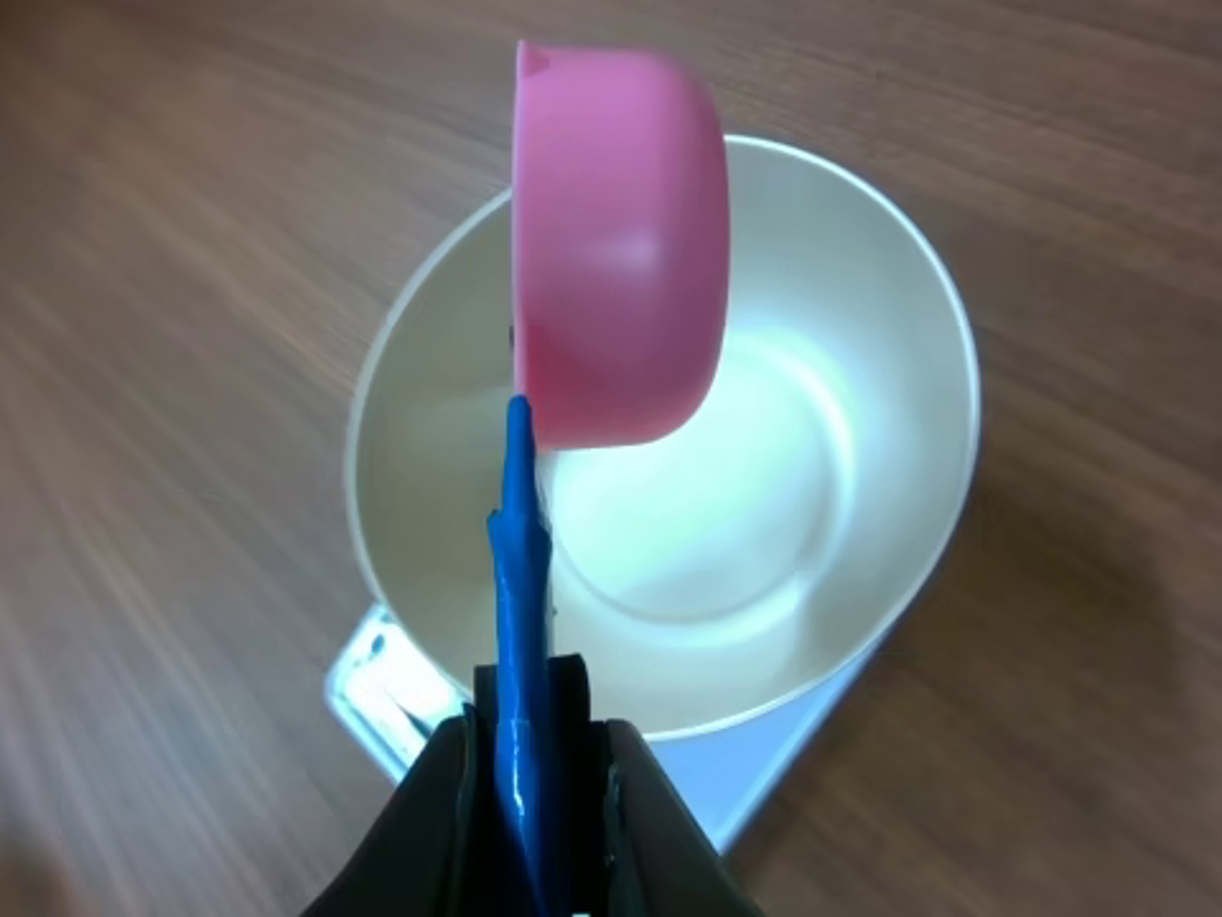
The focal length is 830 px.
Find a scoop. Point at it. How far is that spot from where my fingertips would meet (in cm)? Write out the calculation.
Where the fingertips would meet: at (539, 760), depth ≈ 9.5 cm
Scoop: at (619, 207), depth ≈ 12.4 cm
Forward = object depth - fingertip depth = 12.4 - 9.5 = 2.9 cm
Right of the fingertips ≈ 1.2 cm
Down from the fingertips ≈ -7.2 cm
Straight-line distance = √(forward² + right² + down²) = √(2.9² + 1.2² + (-7.2)²) = 7.9 cm
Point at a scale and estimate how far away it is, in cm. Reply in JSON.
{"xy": [388, 691], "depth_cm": 31.2}
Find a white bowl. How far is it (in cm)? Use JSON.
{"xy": [749, 533], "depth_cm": 25.3}
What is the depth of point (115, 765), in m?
0.38
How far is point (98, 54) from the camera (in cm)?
59.5
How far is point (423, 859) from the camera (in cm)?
6.3
